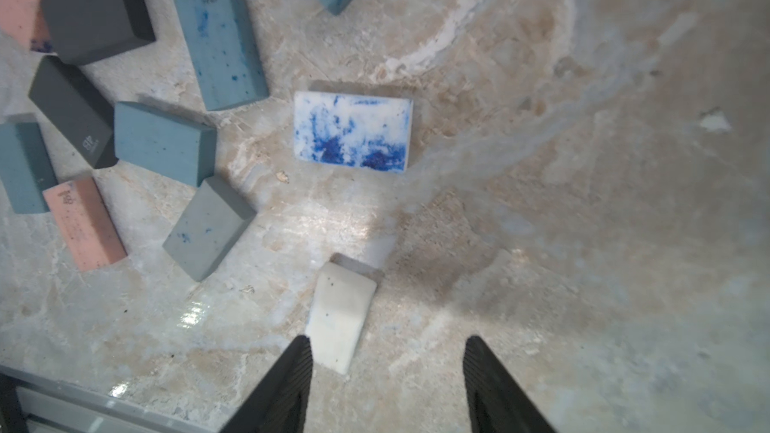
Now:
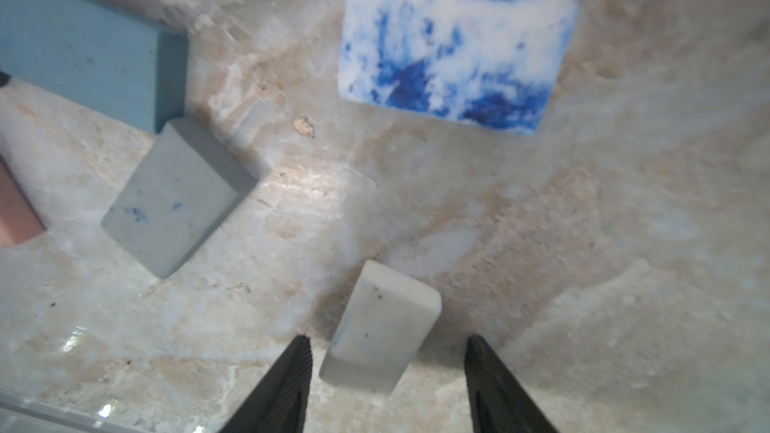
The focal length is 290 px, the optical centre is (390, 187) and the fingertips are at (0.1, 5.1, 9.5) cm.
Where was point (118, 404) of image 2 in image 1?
[162, 395]
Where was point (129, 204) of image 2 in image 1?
[180, 231]
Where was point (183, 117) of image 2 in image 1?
[213, 176]
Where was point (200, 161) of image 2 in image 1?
[221, 201]
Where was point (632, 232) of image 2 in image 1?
[491, 230]
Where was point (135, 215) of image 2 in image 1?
[183, 238]
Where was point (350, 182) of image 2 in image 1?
[312, 209]
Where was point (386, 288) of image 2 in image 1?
[336, 278]
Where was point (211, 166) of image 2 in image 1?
[228, 204]
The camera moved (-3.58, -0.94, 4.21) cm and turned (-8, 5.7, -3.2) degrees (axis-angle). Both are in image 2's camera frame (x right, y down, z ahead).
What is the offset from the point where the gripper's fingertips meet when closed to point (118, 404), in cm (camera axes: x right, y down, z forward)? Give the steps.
In image 1: (162, 395)
Lens distortion: small
Corrected for the turn = (162, 395) rotated by (8, -5.7, 3.2) degrees = (123, 340)
Disparity in y = 340 - 404 = -64 px
Pixels from centre = 340 - 187 = 153 px
Depth = (focal length × move down - pixels from centre × move ahead) / disparity = (290 × (-0.94) - 153 × 4.21) / (-64) = (-272.6 - 644.13) / (-64) = -916.73 / (-64) = 14.3 cm
Right of the camera ≈ -13.4 cm
Down from the camera ≈ 10.0 cm
Offset = (right, down, depth) - fingertips = (-13.4, 10.0, 14.3) - (0.1, 5.1, 9.5) = (-13.5, 4.9, 4.8) cm
Between the fingers? no
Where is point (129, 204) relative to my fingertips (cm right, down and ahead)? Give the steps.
In image 1: (180, 231)
Lens distortion: small, but non-square pixels can throw off triangulation
Depth ≈ 8.3 cm
Right of the camera = (x - centre x) × depth / focal length = (129 - 390) × 8.3 / 290 = -7.5 cm
Down from the camera = (y - centre y) × depth / focal length = (204 - 187) × 8.3 / 290 = 0.5 cm
Offset = (right, down, depth) - fingertips = (-7.5, 0.5, 8.3) - (0.1, 5.1, 9.5) = (-7.6, -4.6, -1.2) cm
Between the fingers? no
